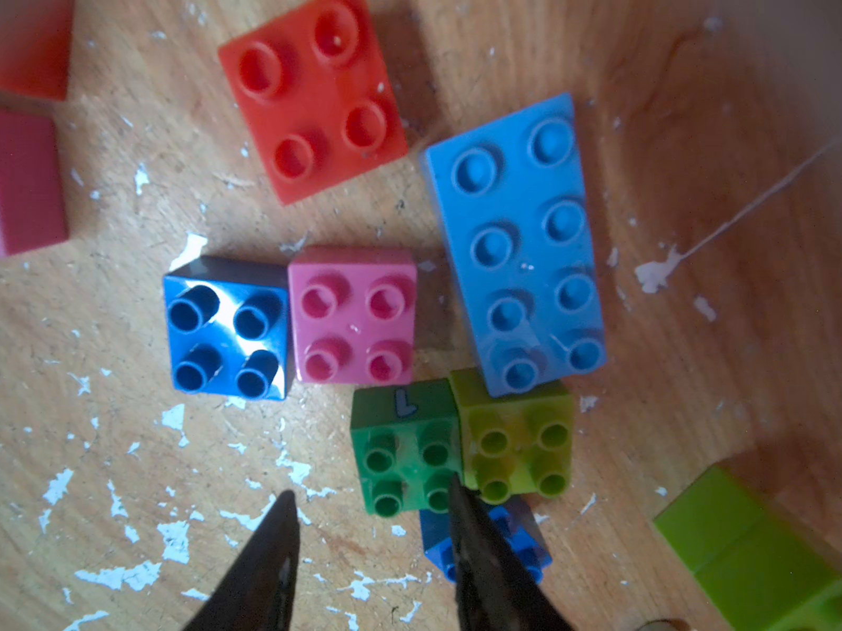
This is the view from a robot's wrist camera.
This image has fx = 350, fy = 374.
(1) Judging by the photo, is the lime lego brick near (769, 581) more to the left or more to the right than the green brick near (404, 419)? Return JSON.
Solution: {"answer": "right"}
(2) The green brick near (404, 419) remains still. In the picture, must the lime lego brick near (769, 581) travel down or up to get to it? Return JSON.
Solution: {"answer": "up"}
